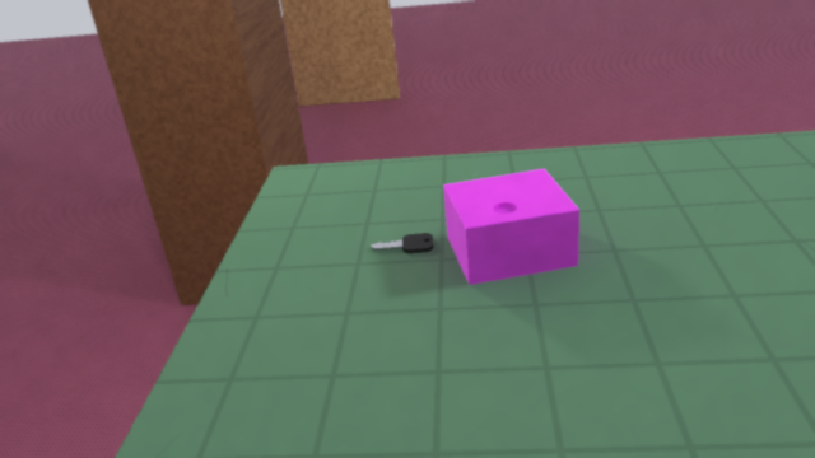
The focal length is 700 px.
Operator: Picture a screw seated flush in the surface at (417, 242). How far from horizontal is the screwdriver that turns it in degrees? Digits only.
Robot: 89
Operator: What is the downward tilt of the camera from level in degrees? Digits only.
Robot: 29
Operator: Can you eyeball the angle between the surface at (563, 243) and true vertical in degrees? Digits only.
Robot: 0
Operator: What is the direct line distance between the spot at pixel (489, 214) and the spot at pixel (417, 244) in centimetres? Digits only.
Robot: 6.7
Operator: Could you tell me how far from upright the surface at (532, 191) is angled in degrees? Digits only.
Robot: 90
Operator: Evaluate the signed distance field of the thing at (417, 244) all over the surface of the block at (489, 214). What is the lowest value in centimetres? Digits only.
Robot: 1.0
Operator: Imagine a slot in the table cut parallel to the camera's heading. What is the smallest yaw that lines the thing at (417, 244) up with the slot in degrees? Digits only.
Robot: 87
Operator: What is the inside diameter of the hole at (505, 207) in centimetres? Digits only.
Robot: 1.4
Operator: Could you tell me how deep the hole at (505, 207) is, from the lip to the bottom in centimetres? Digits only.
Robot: 0.4
